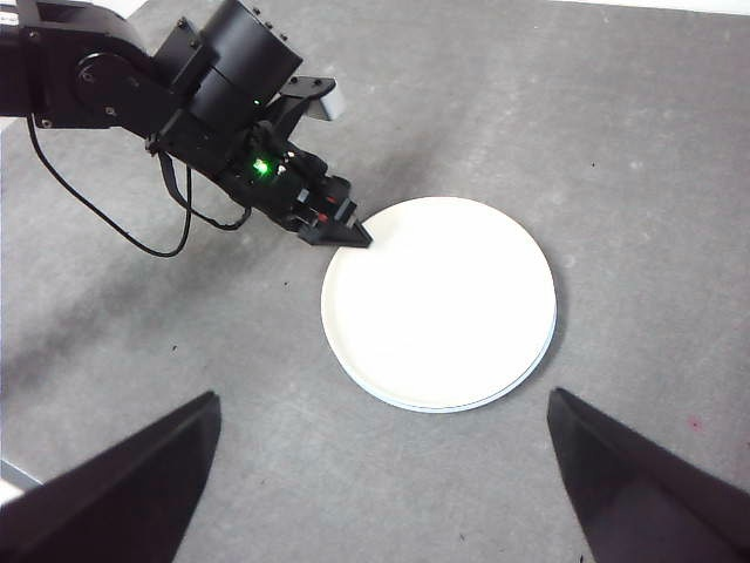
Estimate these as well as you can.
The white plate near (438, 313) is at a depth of 48.0 cm.
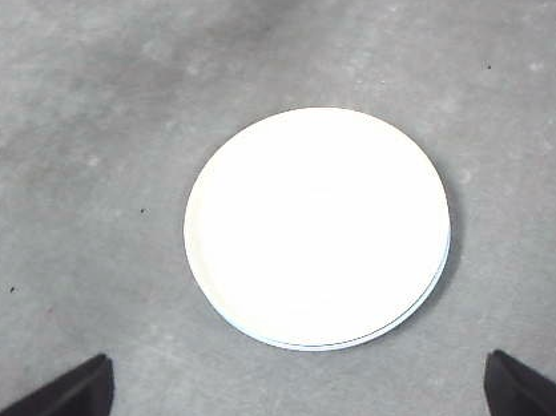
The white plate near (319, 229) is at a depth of 48.4 cm.
